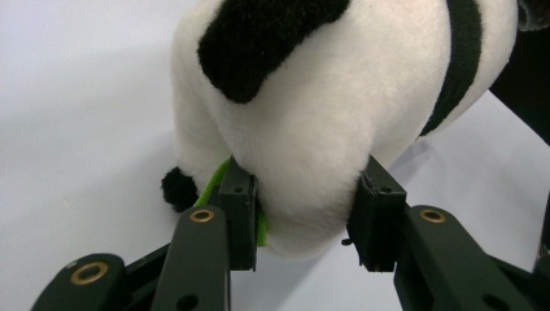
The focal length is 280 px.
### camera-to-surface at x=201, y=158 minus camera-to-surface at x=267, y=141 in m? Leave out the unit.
0.039

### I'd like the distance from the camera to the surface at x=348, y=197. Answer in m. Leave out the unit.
0.084

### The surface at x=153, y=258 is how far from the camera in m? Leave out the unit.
0.067

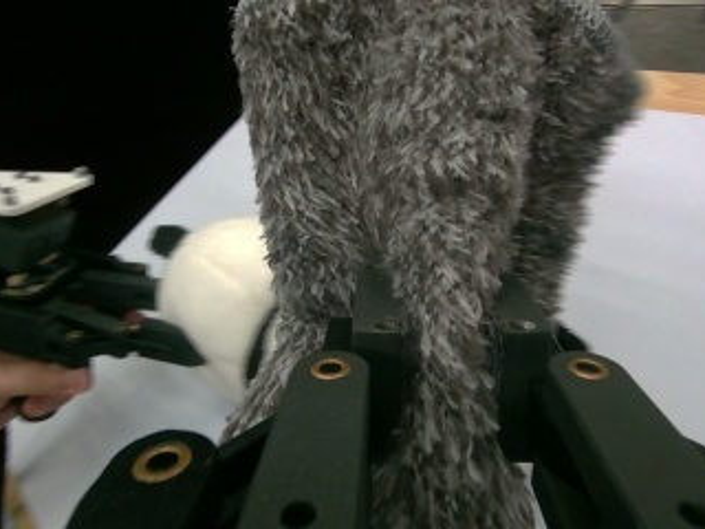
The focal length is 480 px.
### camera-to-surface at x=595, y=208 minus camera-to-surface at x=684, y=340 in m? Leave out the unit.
0.070

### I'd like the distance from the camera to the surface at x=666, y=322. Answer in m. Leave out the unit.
0.253

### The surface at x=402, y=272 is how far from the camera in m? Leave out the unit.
0.087

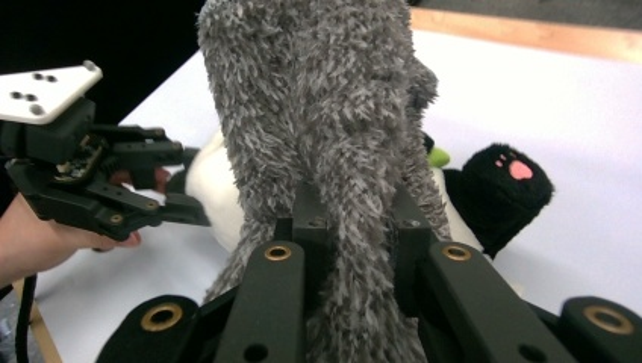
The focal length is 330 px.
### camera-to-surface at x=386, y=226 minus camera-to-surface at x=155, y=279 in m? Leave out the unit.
-0.241

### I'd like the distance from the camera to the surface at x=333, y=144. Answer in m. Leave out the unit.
0.086

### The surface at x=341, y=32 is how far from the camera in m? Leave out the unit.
0.089

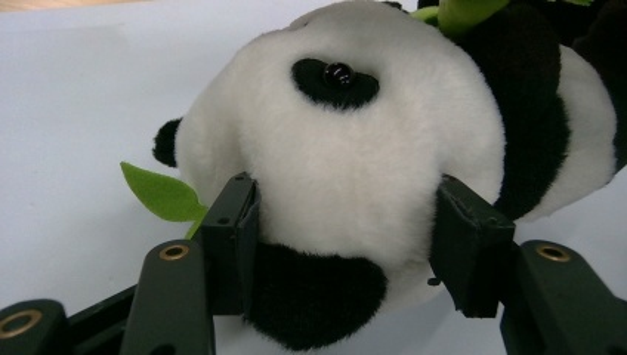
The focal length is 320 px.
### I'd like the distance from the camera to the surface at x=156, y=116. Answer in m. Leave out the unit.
0.215

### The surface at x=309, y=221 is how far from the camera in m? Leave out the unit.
0.101

